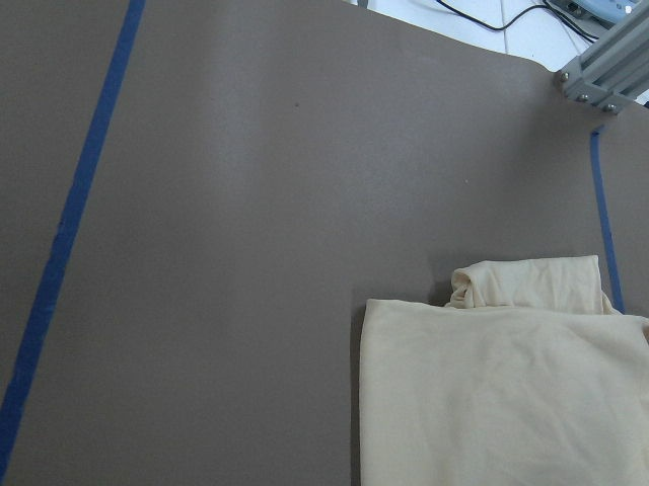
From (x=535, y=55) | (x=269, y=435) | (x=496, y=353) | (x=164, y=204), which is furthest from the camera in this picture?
(x=535, y=55)

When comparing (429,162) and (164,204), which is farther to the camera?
(429,162)

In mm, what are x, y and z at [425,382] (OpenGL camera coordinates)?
(63, -86, -297)

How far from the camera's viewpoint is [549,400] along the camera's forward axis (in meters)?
0.319

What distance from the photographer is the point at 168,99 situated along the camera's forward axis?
309 millimetres

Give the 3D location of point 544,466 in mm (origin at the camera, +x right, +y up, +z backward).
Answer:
(141, -142, -303)

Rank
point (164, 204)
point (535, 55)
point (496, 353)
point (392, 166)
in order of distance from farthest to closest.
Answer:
point (535, 55), point (392, 166), point (496, 353), point (164, 204)

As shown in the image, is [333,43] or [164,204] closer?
[164,204]

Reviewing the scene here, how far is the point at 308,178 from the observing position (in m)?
0.323

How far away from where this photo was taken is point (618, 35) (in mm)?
391

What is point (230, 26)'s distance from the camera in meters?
0.345

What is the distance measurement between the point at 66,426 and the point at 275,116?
22.5 centimetres

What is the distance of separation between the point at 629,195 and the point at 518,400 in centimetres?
23.7

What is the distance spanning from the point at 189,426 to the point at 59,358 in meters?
0.074

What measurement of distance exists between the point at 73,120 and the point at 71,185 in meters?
0.043

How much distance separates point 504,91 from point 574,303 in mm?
192

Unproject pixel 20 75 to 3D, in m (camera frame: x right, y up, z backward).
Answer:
(-0.183, 0.103, -0.282)

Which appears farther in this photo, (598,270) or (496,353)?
(598,270)

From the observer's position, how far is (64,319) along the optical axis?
245mm

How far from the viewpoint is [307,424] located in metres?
0.267

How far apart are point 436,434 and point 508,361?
0.074 metres

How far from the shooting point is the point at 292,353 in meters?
0.278

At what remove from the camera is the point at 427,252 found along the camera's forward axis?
33.5 cm
